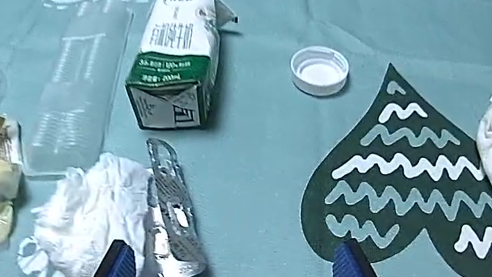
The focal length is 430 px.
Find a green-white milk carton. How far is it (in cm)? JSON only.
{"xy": [176, 69], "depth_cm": 24.7}
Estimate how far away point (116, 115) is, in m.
0.278
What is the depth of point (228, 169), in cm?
24.9
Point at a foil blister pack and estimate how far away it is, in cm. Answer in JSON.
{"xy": [171, 220], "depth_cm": 21.0}
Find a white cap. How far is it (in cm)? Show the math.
Position in the image: (320, 69)
Endpoints: (291, 71), (349, 71)
Apparent size = 349 − 291 = 58 px
Physical size ≈ 4.0 cm
Distance from the camera = focal length × physical size / apparent size = 430 × 4.0 / 58 = 29.7 cm
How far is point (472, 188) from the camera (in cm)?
23.3
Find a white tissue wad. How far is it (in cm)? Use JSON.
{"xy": [89, 224], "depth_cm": 19.9}
